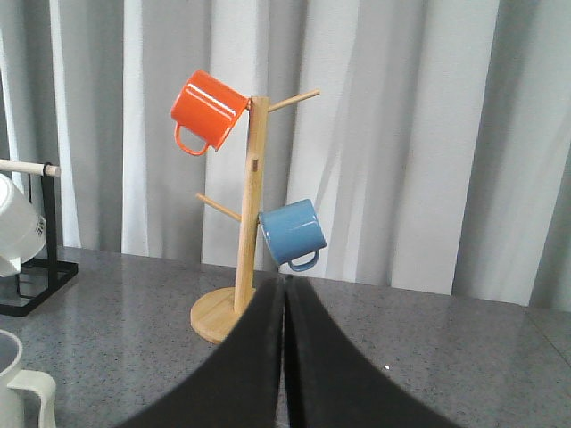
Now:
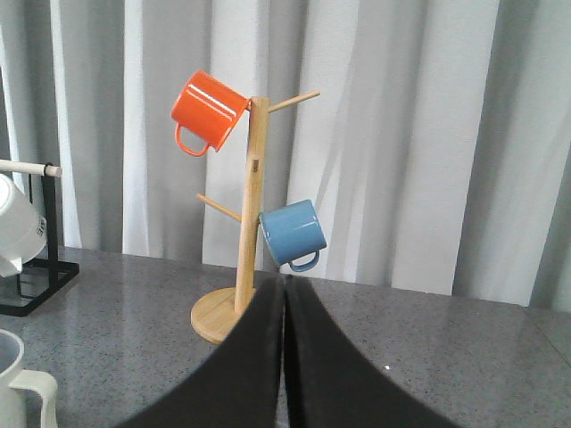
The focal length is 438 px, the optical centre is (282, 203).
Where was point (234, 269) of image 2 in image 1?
[233, 269]
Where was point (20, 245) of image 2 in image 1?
[19, 245]
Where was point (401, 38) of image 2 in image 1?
[401, 38]
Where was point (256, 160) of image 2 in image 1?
[256, 160]
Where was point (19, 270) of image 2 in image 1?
[18, 270]
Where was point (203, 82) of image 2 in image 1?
[203, 81]
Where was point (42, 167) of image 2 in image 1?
[41, 166]
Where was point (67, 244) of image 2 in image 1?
[66, 244]
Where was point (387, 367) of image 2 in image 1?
[387, 367]
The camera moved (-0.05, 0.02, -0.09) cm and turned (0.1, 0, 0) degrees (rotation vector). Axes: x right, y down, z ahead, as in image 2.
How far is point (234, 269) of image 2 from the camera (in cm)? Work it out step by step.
Match in image 1: (233, 269)
Lens distortion: small
Without the rotation = (233, 269) rotated by (-0.1, 0, 0) degrees = (233, 270)
Disparity in x = 233 − 234 = -1 px, too small to triangulate
Depth ≈ 72.0 cm
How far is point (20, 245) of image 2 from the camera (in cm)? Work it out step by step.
Match in image 1: (19, 245)
Lens distortion: small
Without the rotation = (19, 245) rotated by (-0.1, 0, 0) degrees = (19, 246)
Disparity in x = 19 − 20 = -1 px, too small to triangulate
Depth ≈ 52.8 cm
